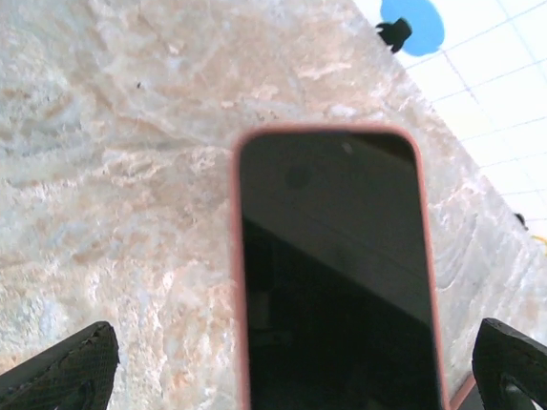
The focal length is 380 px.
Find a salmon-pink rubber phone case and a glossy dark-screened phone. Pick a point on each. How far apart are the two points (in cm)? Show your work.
Salmon-pink rubber phone case: pixel (243, 387), depth ≈ 12.0 cm
Glossy dark-screened phone: pixel (336, 308), depth ≈ 13.1 cm
Difference across the image ≈ 3.9 cm
Depth difference = 13.1 − 12.0 = 1.1 cm
Total distance = √(difference across the image² + depth difference²) = √(3.9² + 1.1²) = 4.1 cm
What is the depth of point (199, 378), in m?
0.251
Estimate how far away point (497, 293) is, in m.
0.512
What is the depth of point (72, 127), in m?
0.225
